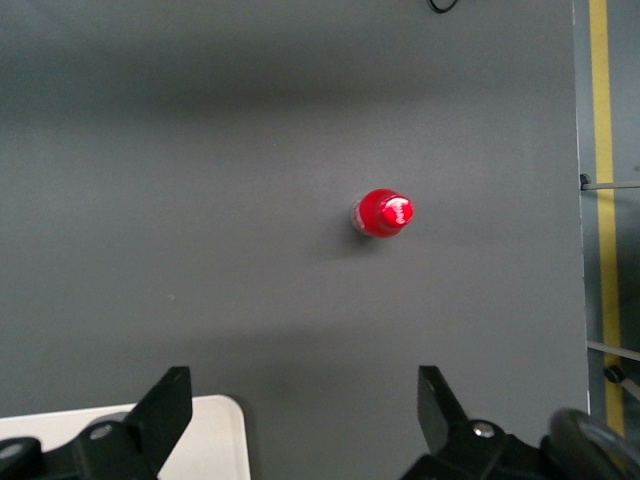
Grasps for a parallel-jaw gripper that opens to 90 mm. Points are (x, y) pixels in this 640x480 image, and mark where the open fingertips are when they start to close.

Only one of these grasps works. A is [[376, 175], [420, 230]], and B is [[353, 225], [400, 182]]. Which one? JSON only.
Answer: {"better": "A", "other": "slips"}

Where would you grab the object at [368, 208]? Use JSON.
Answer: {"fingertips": [[354, 201], [416, 231]]}

